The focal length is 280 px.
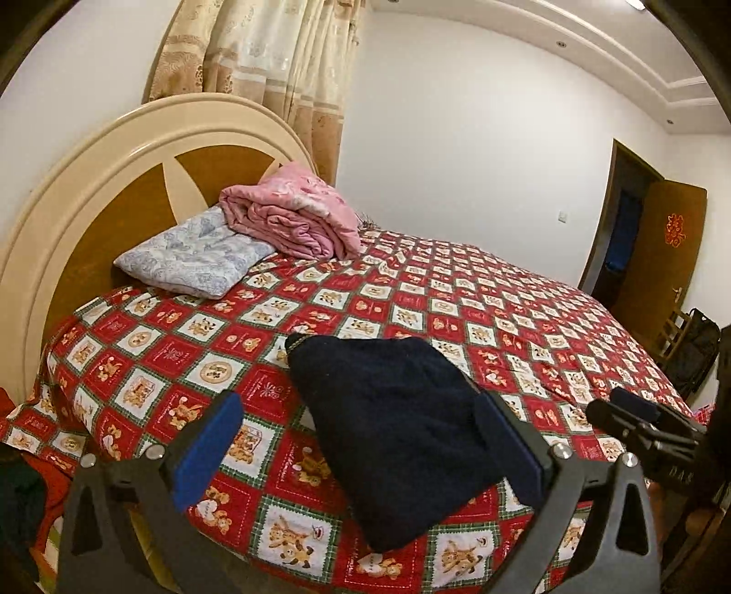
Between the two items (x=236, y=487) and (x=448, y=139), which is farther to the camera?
(x=448, y=139)

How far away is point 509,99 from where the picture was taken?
62.26 inches

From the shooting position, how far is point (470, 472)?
0.259m

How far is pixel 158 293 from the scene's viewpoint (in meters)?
0.530

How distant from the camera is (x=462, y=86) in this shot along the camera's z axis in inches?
63.16

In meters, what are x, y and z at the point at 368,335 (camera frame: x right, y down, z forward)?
(0.022, 0.048, 0.557)

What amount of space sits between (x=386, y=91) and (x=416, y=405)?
2327 millimetres

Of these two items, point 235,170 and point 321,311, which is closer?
point 321,311

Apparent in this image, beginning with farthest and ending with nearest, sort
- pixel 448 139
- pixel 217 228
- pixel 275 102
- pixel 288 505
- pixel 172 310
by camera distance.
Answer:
pixel 448 139, pixel 275 102, pixel 217 228, pixel 172 310, pixel 288 505

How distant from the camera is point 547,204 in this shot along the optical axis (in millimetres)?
1917

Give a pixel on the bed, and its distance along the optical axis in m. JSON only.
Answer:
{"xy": [525, 329], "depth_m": 0.731}

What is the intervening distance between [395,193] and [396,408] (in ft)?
6.555

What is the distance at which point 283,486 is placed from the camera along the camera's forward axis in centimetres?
26.6

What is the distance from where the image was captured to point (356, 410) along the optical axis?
0.305 m

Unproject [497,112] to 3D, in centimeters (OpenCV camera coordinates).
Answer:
(115.9, -165.2, 165.6)

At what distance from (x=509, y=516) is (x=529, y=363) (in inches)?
16.55

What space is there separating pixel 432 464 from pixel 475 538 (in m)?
0.121

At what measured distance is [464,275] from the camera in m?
1.055
